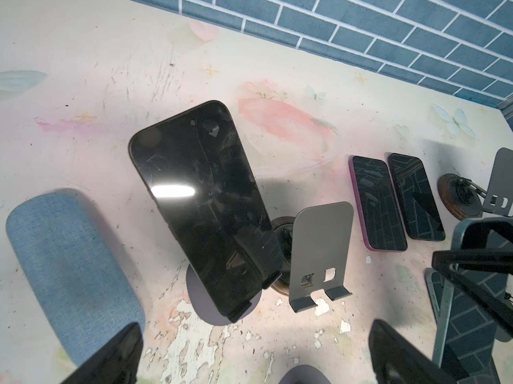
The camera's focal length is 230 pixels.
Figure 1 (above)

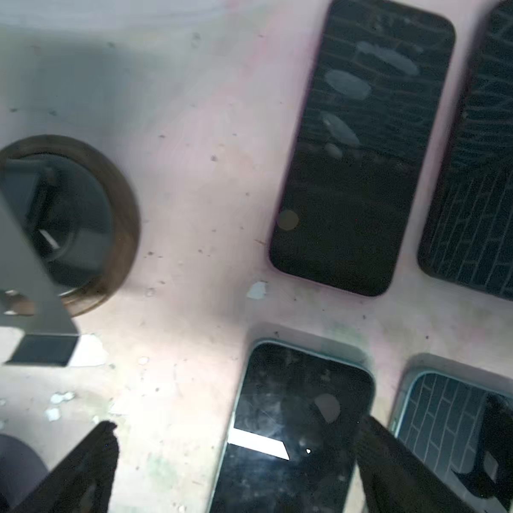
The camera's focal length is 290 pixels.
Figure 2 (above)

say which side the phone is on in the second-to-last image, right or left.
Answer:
Right
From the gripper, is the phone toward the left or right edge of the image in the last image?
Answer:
Right
